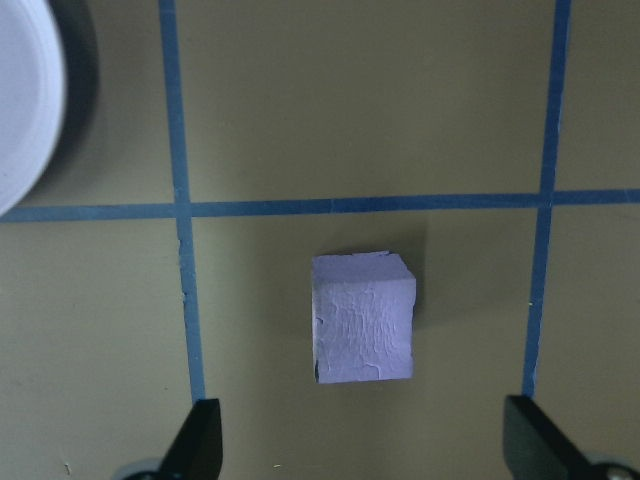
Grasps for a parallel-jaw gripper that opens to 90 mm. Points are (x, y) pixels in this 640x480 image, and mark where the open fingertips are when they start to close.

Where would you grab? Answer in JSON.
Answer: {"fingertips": [[296, 312], [420, 309]]}

